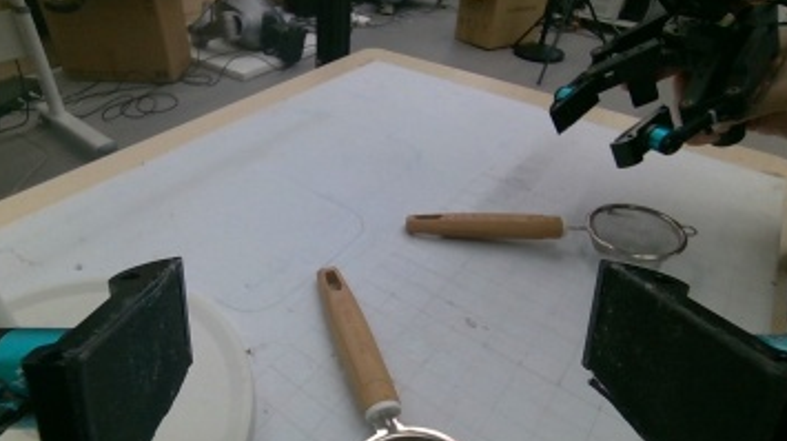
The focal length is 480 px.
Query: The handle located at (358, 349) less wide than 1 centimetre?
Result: No
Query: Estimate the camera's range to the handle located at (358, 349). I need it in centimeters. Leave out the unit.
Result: 28.0
